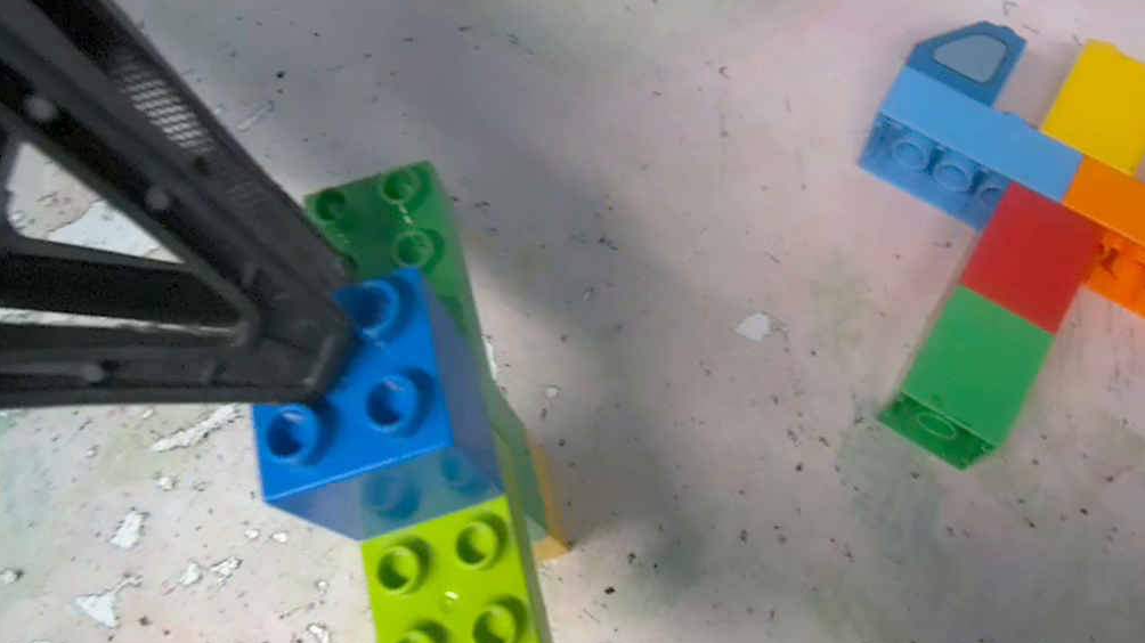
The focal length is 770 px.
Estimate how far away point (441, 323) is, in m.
0.137
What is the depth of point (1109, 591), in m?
0.242
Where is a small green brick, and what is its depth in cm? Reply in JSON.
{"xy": [454, 589], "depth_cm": 14.1}
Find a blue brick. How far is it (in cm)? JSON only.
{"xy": [379, 457], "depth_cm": 12.4}
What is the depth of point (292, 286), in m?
0.117
